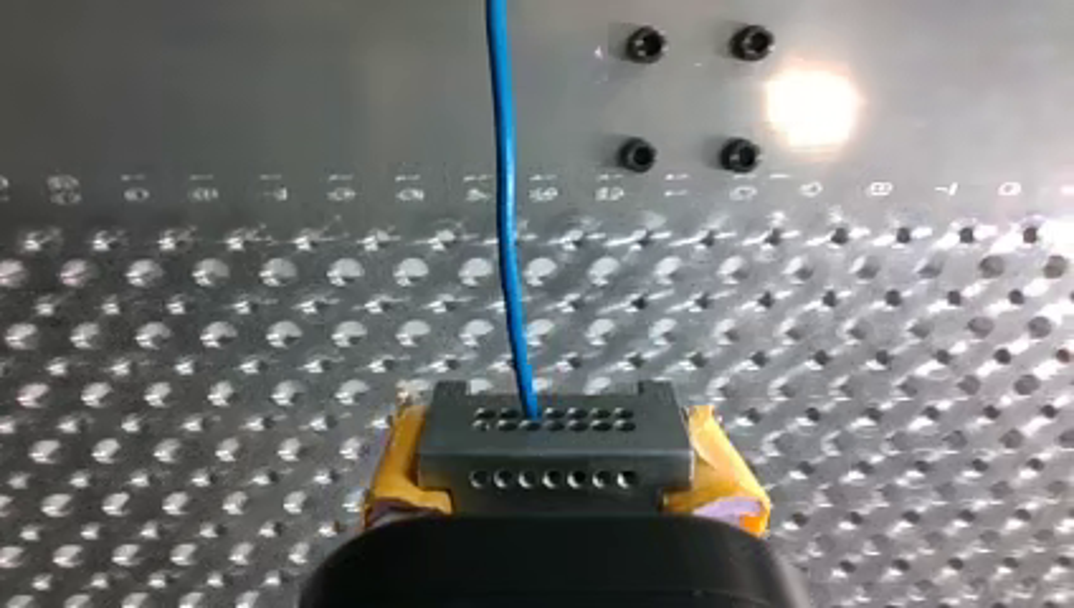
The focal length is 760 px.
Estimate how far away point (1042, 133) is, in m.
0.225
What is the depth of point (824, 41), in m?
0.215
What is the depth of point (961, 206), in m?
0.232
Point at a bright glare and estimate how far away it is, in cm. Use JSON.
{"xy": [814, 100], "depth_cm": 22.0}
